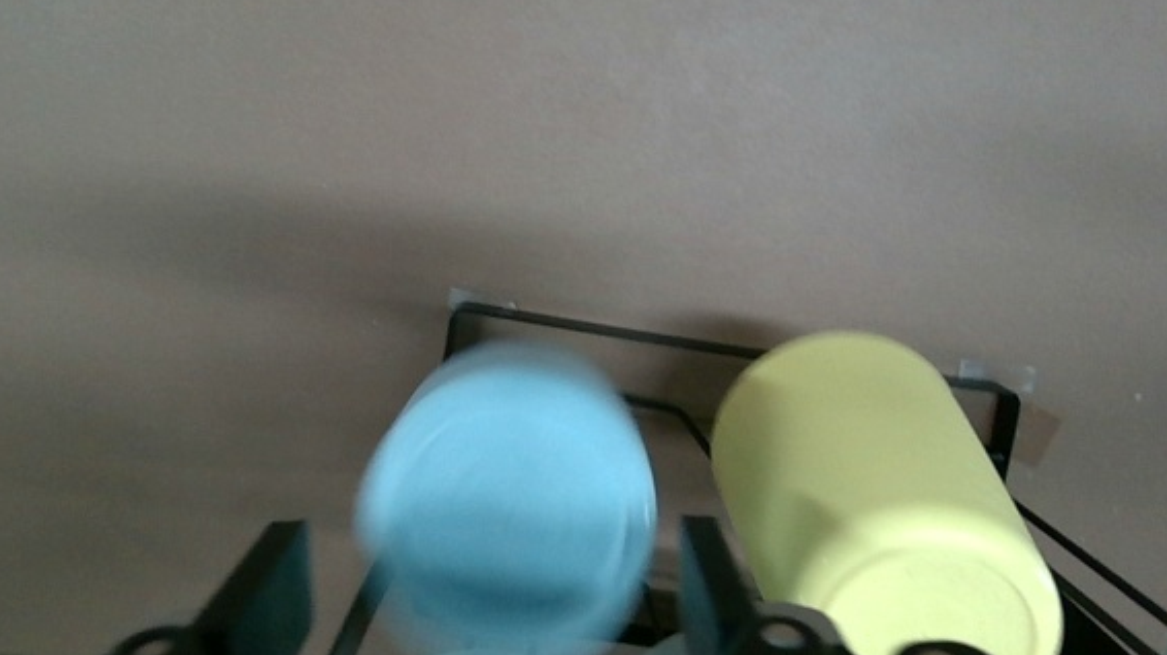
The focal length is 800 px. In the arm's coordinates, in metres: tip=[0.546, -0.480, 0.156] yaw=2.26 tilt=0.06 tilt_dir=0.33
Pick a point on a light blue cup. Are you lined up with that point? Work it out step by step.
Light blue cup: at (506, 503)
Going straight down, the gripper lands at: (505, 493)
Gap right in the picture ≈ 0.000 m
Gap up in the picture ≈ -0.003 m
Picture right, in the arm's axes = (cos(yaw), sin(yaw)) = (cos(2.26), sin(2.26)) = (-0.636, 0.772)
Picture up, in the arm's axes = (-sin(yaw), cos(yaw)) = (-0.772, -0.636)
Move = gap right · picture right + gap up · picture up = 0.000 · (-0.636, 0.772) + (-0.003) · (-0.772, -0.636) = (0.002, 0.002) m
Goal = tip + move = (0.546, -0.480) + (0.002, 0.002) = (0.548, -0.478) m
Distance to move = √(0.002² + 0.002²) = 0.003 m
Lined up (within 0.02 m)? 0.003 < 0.02, so yes
